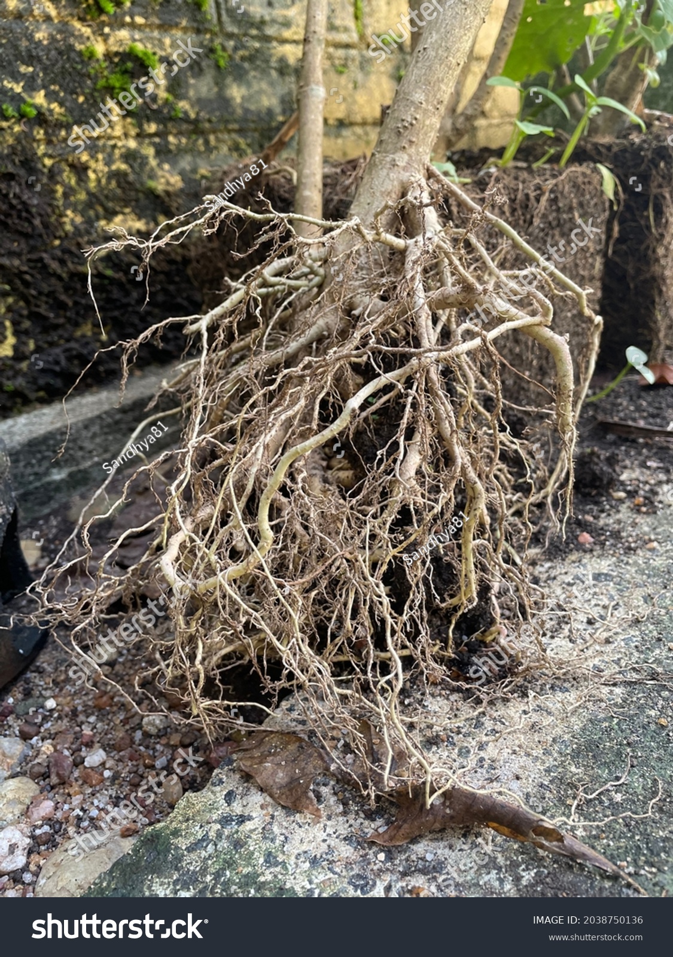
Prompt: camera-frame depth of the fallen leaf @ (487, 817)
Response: The depth is 339 millimetres.

